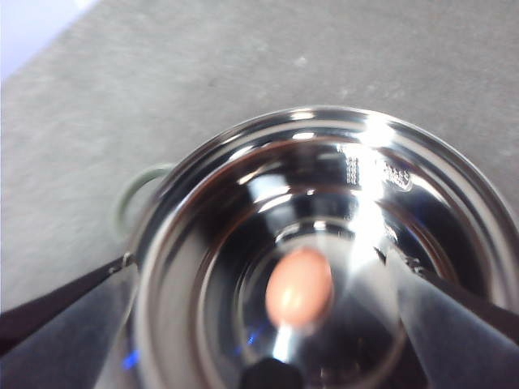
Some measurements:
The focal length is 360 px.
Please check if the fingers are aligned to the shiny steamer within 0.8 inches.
Nope
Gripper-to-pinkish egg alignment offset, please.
0.9 inches right and 3.0 inches down in the tool frame.
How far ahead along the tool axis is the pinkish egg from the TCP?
3.7 inches along the approach axis.
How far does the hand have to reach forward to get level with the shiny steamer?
5.2 inches more.
